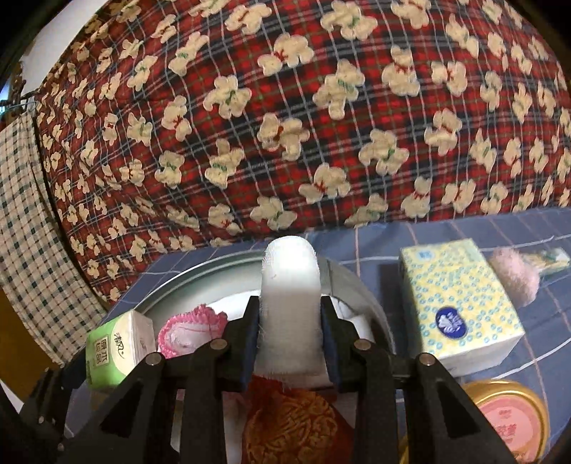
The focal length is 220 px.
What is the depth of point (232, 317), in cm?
24.8
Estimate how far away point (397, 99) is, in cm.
22.2
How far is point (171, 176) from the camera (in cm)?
33.8
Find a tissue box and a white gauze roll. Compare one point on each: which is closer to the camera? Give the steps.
Tissue box: pixel (460, 314), depth ≈ 11.6 cm
White gauze roll: pixel (290, 340), depth ≈ 9.6 cm
Compare the depths: 9.6 < 11.6
Closer to the camera: white gauze roll
